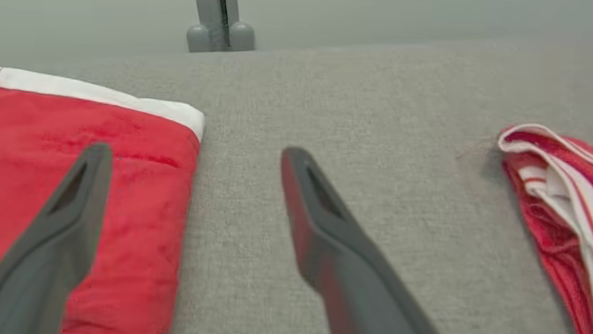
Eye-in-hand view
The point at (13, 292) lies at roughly six centimetres from the camera.
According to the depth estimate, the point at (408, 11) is sixty-six centimetres from the camera.
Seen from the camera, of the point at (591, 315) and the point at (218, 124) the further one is the point at (218, 124).
